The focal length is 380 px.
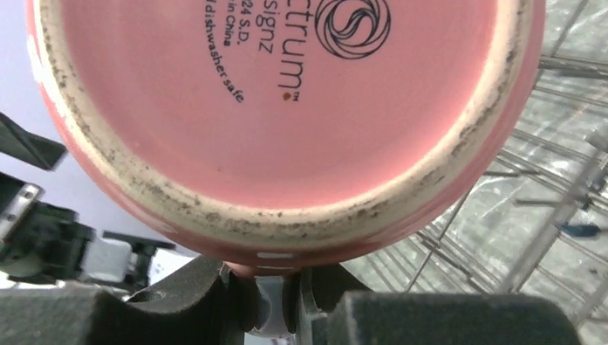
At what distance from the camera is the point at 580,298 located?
0.29 m

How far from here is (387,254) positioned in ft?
1.58

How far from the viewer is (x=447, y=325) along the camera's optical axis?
32 mm

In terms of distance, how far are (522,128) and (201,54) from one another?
38.9cm

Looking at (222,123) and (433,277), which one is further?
(433,277)

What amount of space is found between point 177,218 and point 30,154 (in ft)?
0.88

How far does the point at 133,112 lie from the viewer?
6.0cm

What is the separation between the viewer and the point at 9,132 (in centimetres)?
24.2

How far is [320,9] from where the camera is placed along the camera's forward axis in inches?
2.39

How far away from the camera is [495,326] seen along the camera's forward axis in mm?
32

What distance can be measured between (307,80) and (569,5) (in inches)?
16.79

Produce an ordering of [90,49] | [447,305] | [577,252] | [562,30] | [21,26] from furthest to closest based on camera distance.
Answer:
[21,26], [562,30], [577,252], [90,49], [447,305]

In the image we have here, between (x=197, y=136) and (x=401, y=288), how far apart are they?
430 millimetres

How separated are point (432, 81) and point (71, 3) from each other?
0.06 m

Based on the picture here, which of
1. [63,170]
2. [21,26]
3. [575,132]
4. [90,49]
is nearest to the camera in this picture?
[90,49]

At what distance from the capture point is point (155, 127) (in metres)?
0.06

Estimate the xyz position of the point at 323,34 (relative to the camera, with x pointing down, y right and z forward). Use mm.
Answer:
(-22, 3, 61)

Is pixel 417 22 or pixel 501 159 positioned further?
pixel 501 159

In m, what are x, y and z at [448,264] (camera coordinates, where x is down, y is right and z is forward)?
(0.096, 0.151, 0.401)

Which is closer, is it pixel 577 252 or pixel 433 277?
pixel 577 252

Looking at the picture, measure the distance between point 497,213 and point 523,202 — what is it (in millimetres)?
27

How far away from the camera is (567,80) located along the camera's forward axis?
0.35 m

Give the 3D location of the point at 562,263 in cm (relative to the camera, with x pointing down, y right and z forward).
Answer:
(7.3, 20.8, 31.1)
